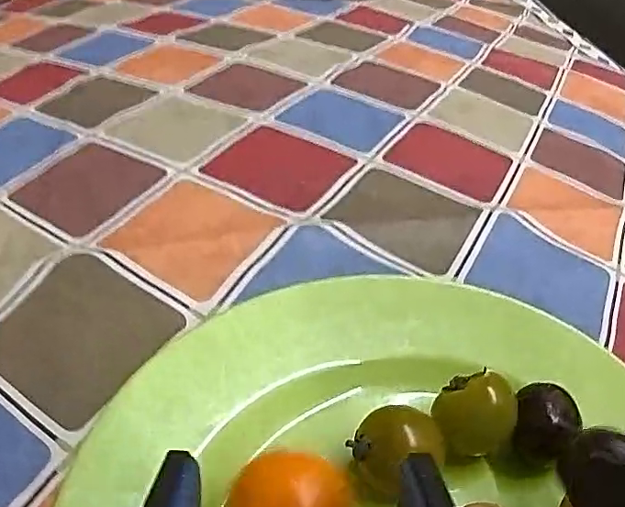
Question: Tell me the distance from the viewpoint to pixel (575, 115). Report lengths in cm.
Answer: It's 42.4 centimeters away.

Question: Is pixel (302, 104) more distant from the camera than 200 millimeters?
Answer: yes

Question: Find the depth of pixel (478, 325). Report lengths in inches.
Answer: Roughly 8.1 inches.

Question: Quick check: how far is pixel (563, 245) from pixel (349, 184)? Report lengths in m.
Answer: Approximately 0.119 meters.

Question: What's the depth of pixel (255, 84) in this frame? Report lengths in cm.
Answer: I'd estimate 39.2 centimeters.

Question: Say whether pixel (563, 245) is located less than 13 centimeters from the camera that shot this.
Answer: no

